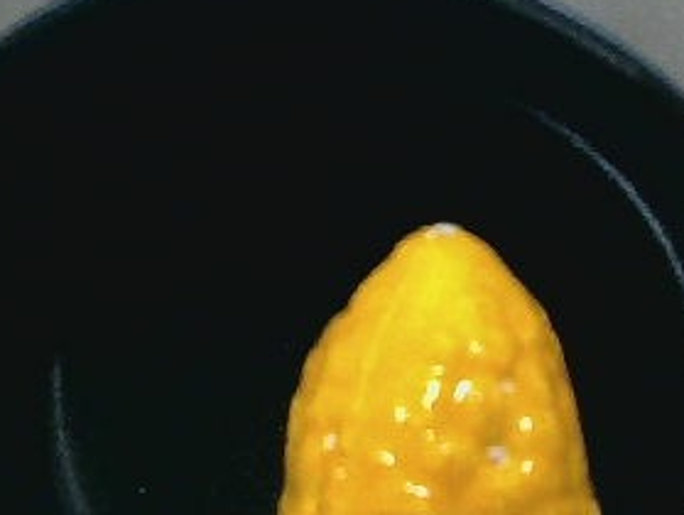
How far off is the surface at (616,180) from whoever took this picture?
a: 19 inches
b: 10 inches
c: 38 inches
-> b
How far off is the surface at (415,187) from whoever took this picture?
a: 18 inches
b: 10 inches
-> b
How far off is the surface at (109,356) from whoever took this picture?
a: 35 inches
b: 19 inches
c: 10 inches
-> c
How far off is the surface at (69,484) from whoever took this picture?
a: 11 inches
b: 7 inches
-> a
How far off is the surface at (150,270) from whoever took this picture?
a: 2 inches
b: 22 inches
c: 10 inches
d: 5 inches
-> c
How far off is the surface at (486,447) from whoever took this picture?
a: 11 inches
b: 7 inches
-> b
